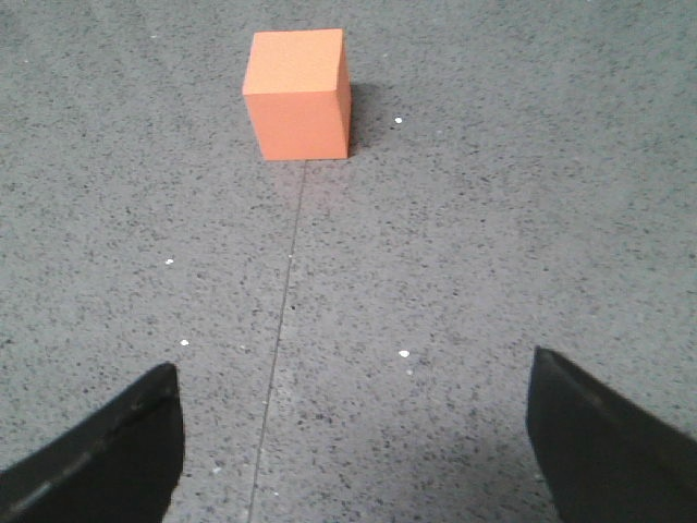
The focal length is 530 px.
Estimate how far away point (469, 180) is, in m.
0.36
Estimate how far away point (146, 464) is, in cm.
9.5
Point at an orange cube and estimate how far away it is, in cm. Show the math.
Pixel: (296, 92)
Edges: (295, 31), (298, 159)
Span in the image = sqrt((298 - 295)^2 + (159 - 31)^2) = 128 px
True span ≈ 8.4 cm
Depth = focal length * true span / span in the image = 530 * 8.4 / 128 = 34.8 cm
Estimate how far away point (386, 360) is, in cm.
29.8
